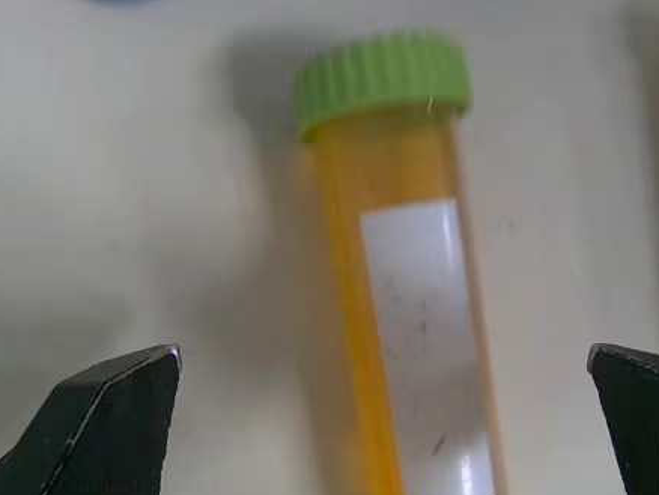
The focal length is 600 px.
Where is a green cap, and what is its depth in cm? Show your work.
Location: (400, 66)
Edges: (293, 95), (465, 65)
Apparent size = sqrt((465 - 293)^2 + (95 - 65)^2) = 175 px
True size: about 3.2 cm
Depth = focal length * true size / apparent size = 600 * 3.2 / 175 = 11.0 cm
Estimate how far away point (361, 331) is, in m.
0.111
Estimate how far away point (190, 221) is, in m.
0.120
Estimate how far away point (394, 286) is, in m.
0.107
